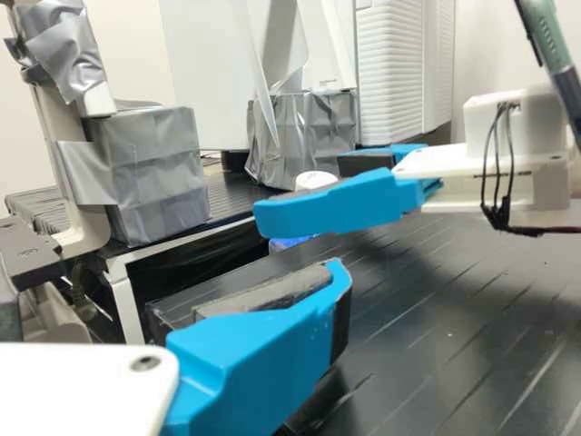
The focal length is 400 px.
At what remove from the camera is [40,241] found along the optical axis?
307 millimetres

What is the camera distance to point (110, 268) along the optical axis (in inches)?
13.28

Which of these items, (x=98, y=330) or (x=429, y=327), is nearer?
(x=429, y=327)

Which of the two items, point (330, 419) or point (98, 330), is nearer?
point (330, 419)

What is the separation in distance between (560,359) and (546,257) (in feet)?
0.364

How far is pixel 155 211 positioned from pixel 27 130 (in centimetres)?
65.1

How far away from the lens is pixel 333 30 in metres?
0.458

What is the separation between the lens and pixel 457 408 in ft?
0.476

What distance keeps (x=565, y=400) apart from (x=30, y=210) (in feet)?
2.066

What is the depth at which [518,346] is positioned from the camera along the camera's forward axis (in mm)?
175

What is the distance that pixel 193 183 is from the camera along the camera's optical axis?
371 mm

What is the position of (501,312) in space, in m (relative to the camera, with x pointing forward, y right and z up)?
(0.201, 0.106, -0.048)

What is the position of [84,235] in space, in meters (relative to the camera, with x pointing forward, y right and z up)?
(0.335, -0.172, -0.015)

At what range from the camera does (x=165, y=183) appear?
0.353m

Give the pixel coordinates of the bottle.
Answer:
[289,244]

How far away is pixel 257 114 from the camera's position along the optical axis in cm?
49.8

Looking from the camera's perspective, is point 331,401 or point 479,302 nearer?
point 331,401

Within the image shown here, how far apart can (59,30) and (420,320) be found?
306mm
